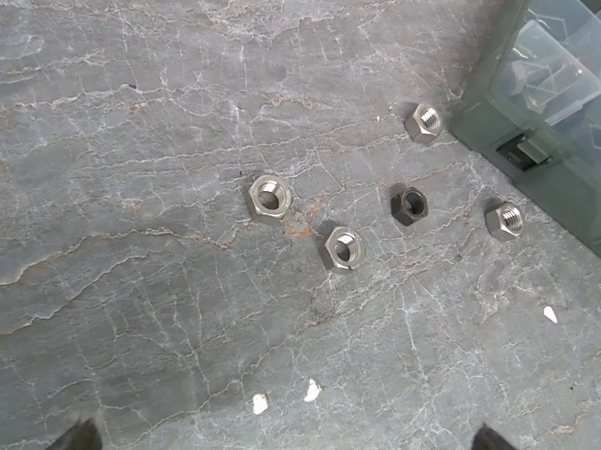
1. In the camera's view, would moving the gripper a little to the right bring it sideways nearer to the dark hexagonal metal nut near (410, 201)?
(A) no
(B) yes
B
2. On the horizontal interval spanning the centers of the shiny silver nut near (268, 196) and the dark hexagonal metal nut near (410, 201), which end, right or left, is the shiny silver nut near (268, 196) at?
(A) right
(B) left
B
